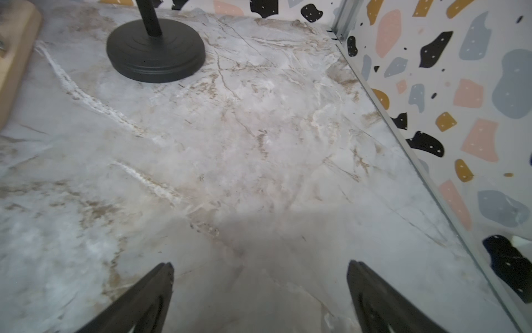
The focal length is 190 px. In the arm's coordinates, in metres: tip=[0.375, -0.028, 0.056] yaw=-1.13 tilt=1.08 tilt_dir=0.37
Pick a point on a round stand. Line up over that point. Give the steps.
Round stand: pixel (155, 48)
Going straight down, the gripper lands at: (255, 280)
Error right in the image: about -0.126 m
Error up in the image: about 0.210 m
Image right, in the arm's axes = (cos(yaw), sin(yaw)) = (cos(-1.13), sin(-1.13)) = (0.427, -0.904)
Image up, in the arm's axes = (-sin(yaw), cos(yaw)) = (0.904, 0.427)
Move = error right * image right + error up * image up = -0.126 * (0.427, -0.904) + 0.210 * (0.904, 0.427) = (0.136, 0.204) m
Goal = tip + move = (0.375, -0.028) + (0.136, 0.204) = (0.511, 0.176) m
Length of the move = sqrt(0.136^2 + 0.204^2) = 0.245 m
Lined up before the move (within 0.02 m)? 0.245 >= 0.02, so no
